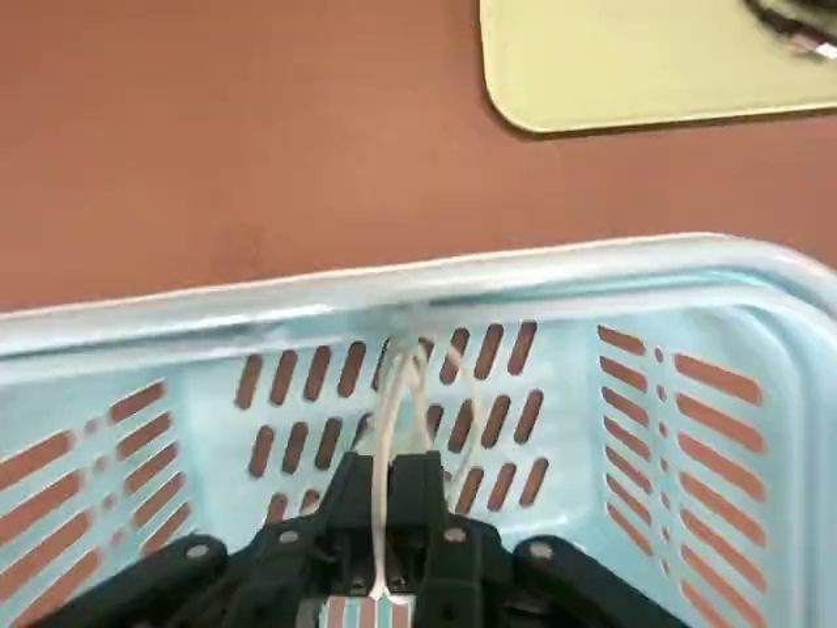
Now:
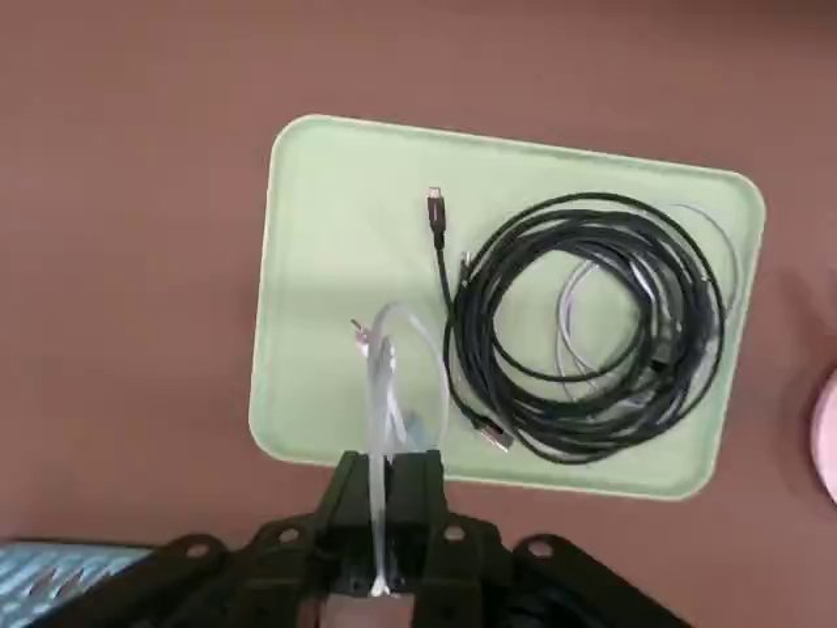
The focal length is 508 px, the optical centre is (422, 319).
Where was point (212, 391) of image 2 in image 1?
[422, 61]
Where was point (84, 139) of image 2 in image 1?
out of view
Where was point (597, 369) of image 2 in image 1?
out of view
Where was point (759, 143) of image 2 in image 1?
out of view
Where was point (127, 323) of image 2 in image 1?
out of view
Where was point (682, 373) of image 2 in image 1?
out of view
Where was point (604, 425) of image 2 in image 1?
out of view
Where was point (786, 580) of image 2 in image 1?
out of view
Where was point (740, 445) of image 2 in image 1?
out of view
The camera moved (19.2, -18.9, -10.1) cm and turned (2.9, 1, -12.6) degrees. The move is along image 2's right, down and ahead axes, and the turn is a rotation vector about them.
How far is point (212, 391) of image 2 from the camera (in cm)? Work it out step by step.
Same point in image 1: (422, 61)
Lens distortion: small
Without the rotation = (422, 61) rotated by (-2.9, -1, 12.6) degrees = (465, 98)
Disparity in y = 98 - 391 = -293 px
Pixels from centre = 98 - 319 = -221 px
Depth = (focal length * move down - pixels from centre * move ahead) / disparity = (508 * (-18.9) - (-221) * (-10.1)) / (-293) = (-9601.2 - 2232.1) / (-293) = -11833.3 / (-293) = 40.4 cm
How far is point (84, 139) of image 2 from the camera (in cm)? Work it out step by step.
Same point in image 1: out of view, so can't triangulate
Estimated depth ~ 37.3 cm
